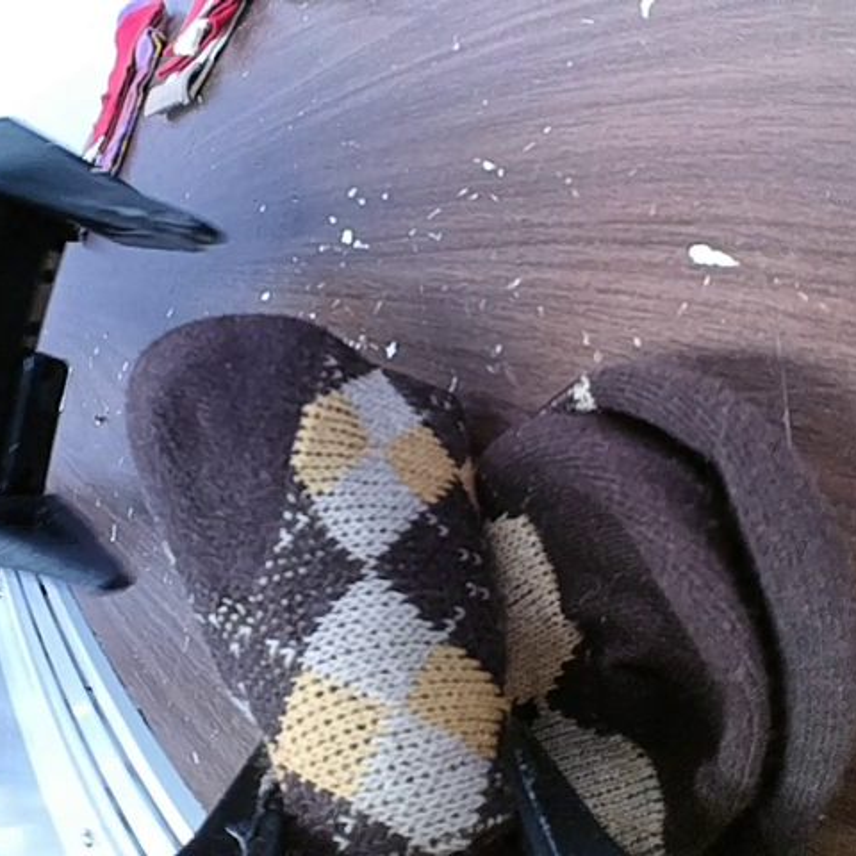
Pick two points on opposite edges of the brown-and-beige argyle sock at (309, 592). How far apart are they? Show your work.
Real span ~ 4.1 cm
Edge pixels: (198, 615), (486, 556)
Span in pixels = sqrt((486 - 198)**2 + (615 - 556)**2) = 294 px
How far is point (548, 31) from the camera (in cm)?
12.7
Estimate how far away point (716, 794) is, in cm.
6.3
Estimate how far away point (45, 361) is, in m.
0.188
